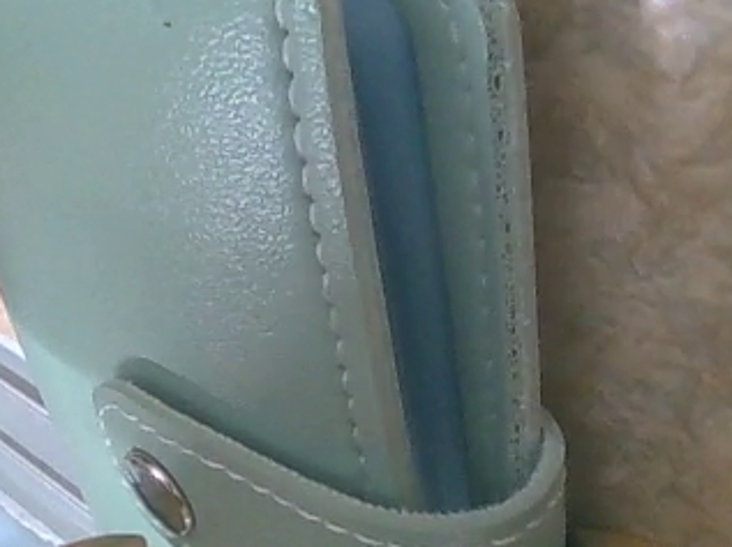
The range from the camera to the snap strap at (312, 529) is 7.4 centimeters.
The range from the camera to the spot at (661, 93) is 6.1 centimeters.
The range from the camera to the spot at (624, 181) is 6.7 centimeters.
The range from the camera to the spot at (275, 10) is 5.5 centimeters.
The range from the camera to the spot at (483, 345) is 6.8 centimeters.
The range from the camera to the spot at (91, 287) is 9.0 centimeters.
